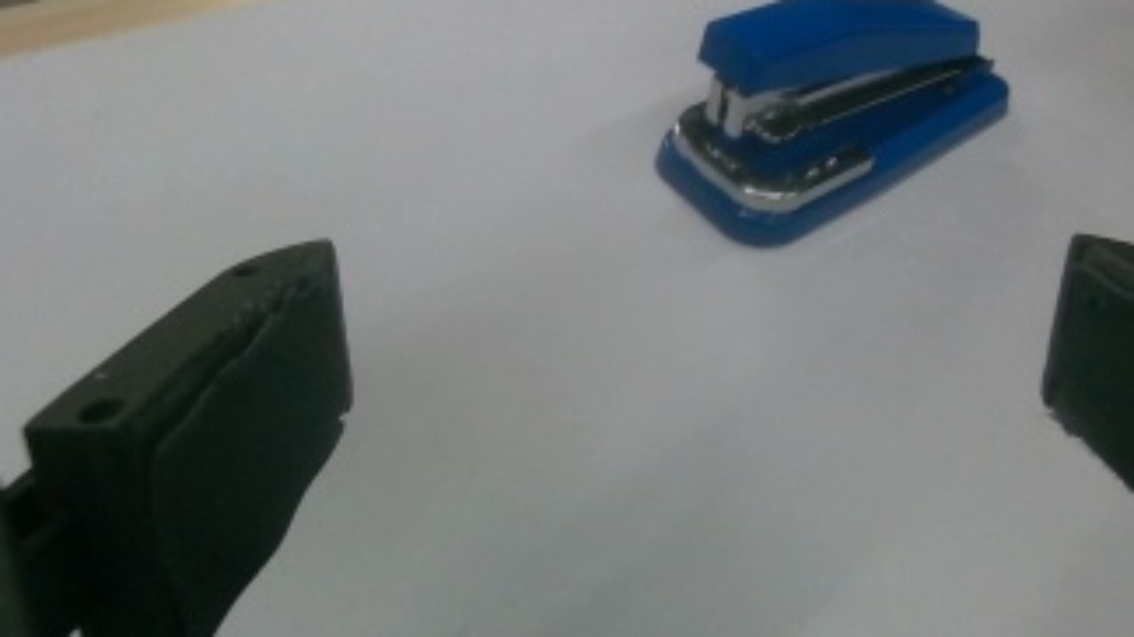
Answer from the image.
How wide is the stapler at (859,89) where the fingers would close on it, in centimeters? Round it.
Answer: roughly 7 centimeters
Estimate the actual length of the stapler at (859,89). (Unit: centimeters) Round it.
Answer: roughly 12 centimeters
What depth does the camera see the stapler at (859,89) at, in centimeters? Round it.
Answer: roughly 25 centimeters
